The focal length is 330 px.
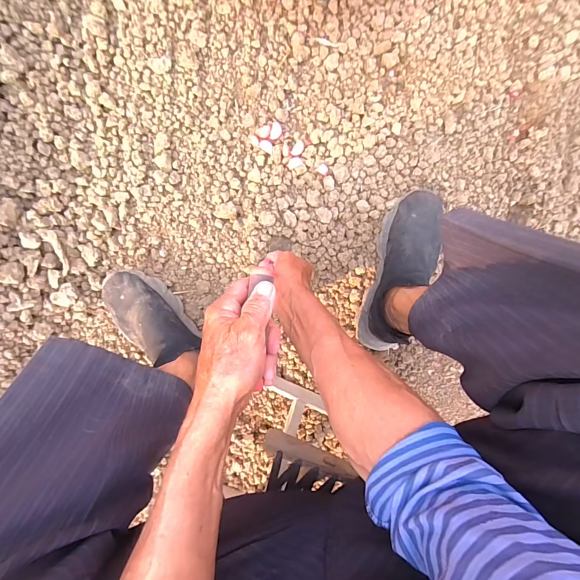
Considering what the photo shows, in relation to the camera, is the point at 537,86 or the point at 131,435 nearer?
the point at 131,435

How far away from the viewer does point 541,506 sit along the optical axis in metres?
0.22

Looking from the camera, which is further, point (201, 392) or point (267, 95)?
point (267, 95)

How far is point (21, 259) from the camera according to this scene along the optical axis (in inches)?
21.00

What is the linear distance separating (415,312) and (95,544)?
408mm

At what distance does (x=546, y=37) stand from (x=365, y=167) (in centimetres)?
39.8

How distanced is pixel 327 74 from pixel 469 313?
47.3cm

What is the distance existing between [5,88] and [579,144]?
38.71 inches

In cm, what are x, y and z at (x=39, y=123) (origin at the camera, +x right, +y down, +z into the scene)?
(-40.1, -26.8, 53.2)

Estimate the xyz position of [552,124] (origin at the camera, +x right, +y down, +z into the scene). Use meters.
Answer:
(0.479, -0.302, 0.604)

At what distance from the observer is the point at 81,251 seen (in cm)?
57.0

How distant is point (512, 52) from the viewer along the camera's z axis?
59.2 cm

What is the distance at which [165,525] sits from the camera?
235 mm

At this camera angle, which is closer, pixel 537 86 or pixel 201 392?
pixel 201 392

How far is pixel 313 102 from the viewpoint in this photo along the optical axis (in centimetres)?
58.3

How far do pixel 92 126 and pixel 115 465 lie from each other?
0.53m

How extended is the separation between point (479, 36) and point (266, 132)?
0.41 meters

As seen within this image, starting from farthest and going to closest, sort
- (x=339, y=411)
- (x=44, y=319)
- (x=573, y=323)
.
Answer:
(x=44, y=319) > (x=339, y=411) > (x=573, y=323)

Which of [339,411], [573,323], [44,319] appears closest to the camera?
[573,323]

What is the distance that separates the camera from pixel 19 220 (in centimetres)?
52.8

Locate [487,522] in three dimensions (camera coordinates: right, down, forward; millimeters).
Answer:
(120, 141, 201)

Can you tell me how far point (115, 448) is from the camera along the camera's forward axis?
325mm

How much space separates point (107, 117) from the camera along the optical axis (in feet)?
1.83
